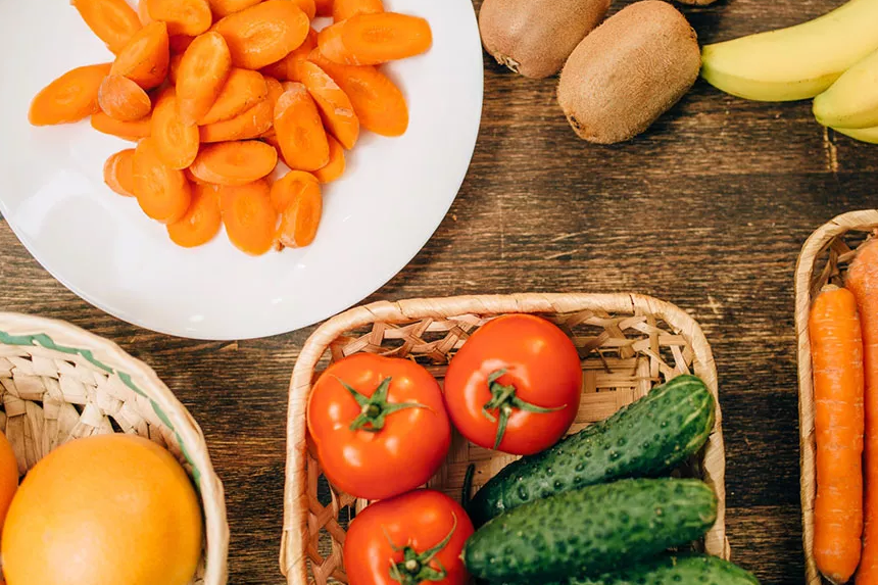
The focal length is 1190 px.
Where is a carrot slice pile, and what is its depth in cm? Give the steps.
Position in the image: (234, 88)
Edge pixels: (36, 125), (429, 29)
Size in pixels = sqrt((429 - 36)^2 + (125 - 29)^2) = 405 px
True size ≈ 19.7 cm
Distance from the camera = focal length * true size / size in pixels = 1190 * 19.7 / 405 = 57.9 cm
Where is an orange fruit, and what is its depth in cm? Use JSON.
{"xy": [100, 537], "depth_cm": 48.3}
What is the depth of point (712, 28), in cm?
63.6
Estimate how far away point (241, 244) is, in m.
0.582
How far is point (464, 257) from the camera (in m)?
0.624
